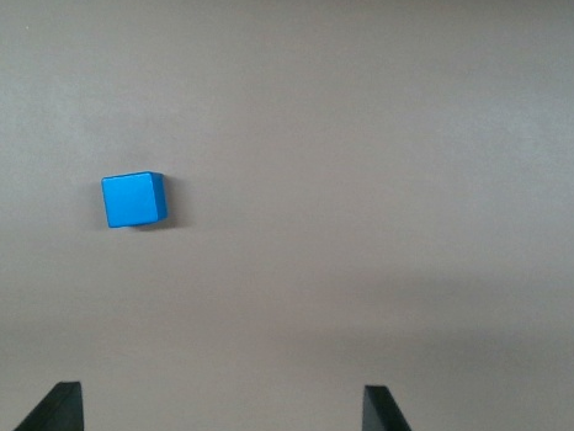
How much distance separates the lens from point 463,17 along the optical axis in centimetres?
49.6

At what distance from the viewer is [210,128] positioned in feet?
1.61

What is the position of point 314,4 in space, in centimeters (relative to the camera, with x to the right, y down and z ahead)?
(2.7, -21.4, 48.7)

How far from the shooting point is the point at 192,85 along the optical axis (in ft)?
1.60

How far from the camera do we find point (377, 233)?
0.51 m

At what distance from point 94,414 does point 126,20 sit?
0.42 m

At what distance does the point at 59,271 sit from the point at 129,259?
0.254ft

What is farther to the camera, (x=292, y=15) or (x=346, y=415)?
(x=346, y=415)

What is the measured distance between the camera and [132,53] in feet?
1.58

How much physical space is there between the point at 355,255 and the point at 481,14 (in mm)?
277

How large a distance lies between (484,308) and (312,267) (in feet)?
0.63

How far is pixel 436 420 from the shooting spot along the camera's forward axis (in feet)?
1.73

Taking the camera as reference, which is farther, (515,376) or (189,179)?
(515,376)

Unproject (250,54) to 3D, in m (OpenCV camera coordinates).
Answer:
(-0.038, -0.164, 0.488)

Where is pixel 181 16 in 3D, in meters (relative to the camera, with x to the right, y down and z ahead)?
(-0.108, -0.202, 0.481)

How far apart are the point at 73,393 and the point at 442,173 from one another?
444 mm

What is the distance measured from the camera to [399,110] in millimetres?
500

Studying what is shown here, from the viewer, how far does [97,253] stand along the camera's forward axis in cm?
49.5

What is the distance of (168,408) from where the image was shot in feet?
1.68

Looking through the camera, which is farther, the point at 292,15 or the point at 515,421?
the point at 515,421

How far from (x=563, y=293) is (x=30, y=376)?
0.59m
